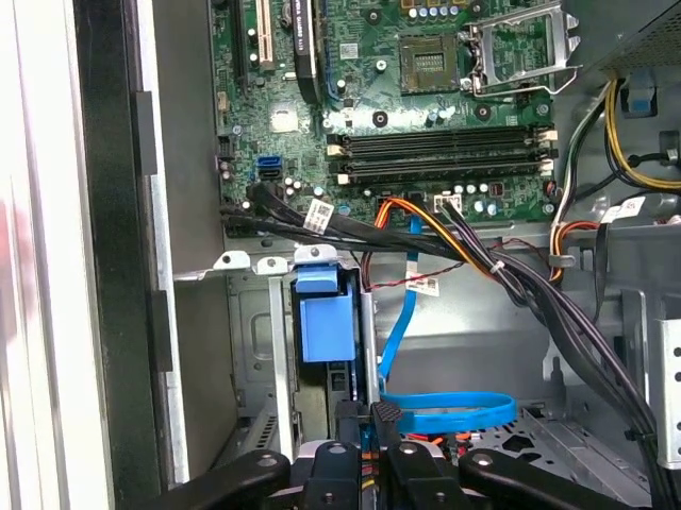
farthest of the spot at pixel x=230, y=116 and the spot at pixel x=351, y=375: The spot at pixel x=230, y=116.
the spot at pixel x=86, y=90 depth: 6in.
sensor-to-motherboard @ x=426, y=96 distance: 12in.
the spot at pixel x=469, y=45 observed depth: 12in.
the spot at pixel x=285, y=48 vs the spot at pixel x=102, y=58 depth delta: 6in.
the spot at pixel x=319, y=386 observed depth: 7in.
